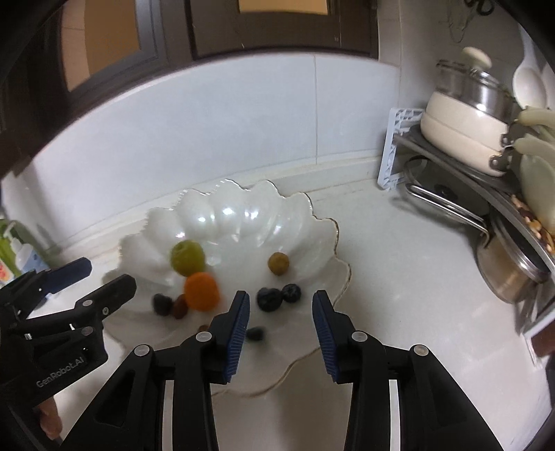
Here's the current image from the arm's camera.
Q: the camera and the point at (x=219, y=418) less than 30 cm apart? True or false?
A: true
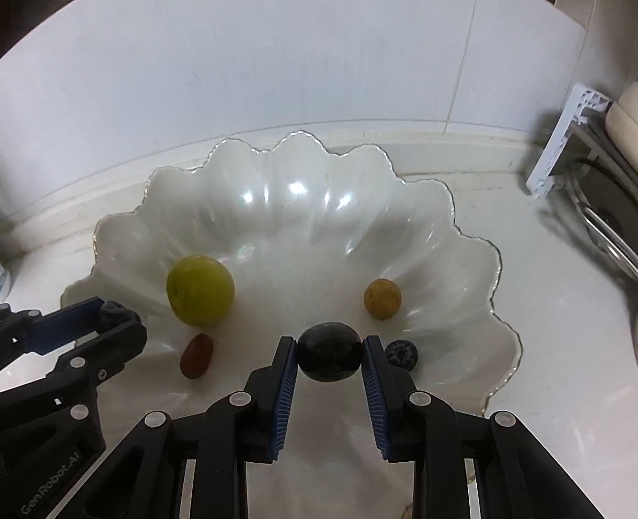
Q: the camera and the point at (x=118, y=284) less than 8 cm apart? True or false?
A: false
